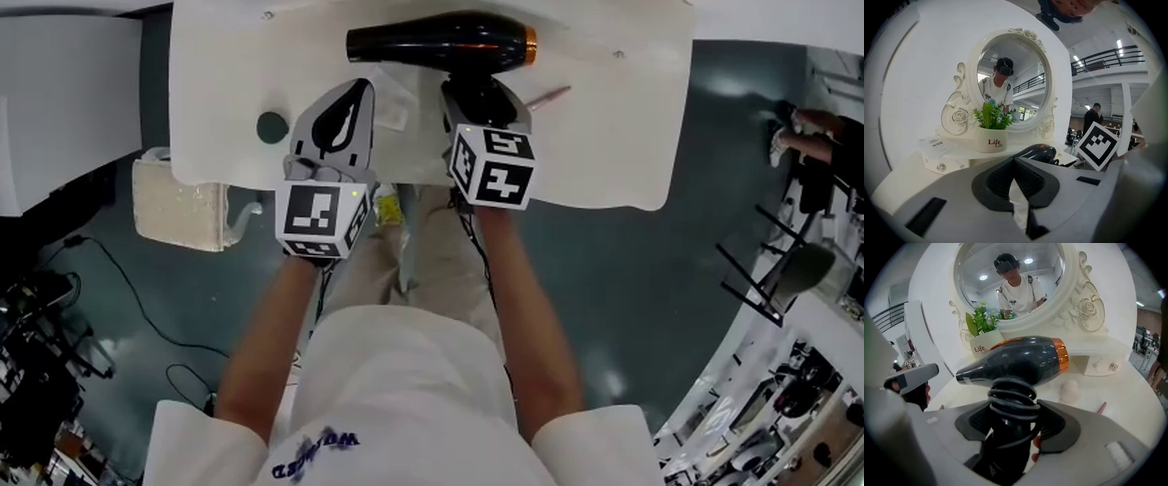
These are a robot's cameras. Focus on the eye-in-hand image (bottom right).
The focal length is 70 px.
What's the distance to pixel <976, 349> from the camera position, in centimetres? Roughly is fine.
I'd estimate 21 centimetres.
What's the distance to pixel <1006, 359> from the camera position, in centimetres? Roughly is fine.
I'd estimate 10 centimetres.
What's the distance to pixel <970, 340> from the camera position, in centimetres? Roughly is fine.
I'd estimate 21 centimetres.
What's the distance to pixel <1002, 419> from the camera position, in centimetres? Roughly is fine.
I'd estimate 8 centimetres.
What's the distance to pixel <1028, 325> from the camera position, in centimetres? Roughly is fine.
I'd estimate 22 centimetres.
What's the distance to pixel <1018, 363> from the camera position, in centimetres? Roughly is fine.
I'd estimate 9 centimetres.
